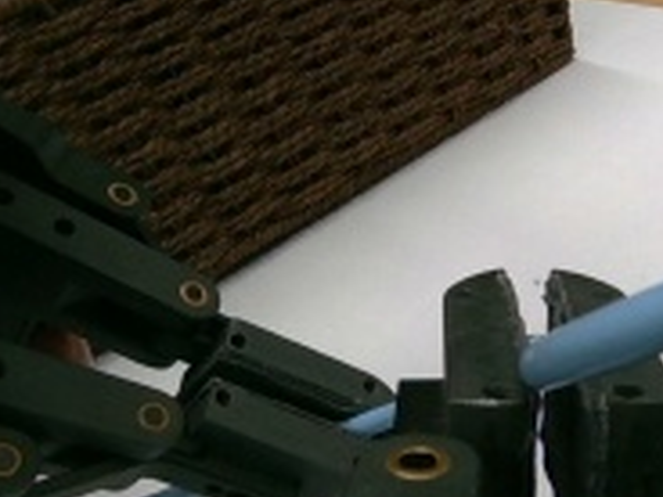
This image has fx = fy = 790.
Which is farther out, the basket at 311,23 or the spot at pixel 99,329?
The basket at 311,23
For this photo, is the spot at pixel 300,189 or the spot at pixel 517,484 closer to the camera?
The spot at pixel 517,484
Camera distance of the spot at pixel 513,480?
7.5 cm
